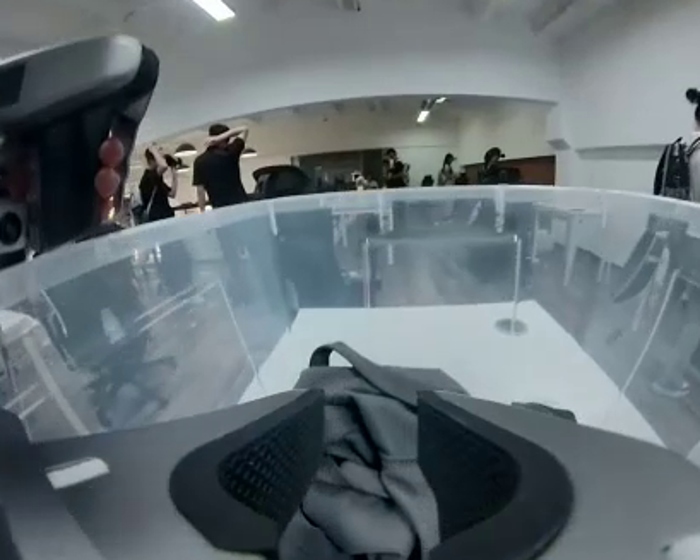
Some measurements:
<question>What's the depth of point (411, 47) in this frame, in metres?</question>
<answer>approximately 2.4 metres</answer>
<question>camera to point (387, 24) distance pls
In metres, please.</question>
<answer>approximately 2.3 metres</answer>
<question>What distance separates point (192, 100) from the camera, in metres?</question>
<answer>approximately 2.8 metres</answer>
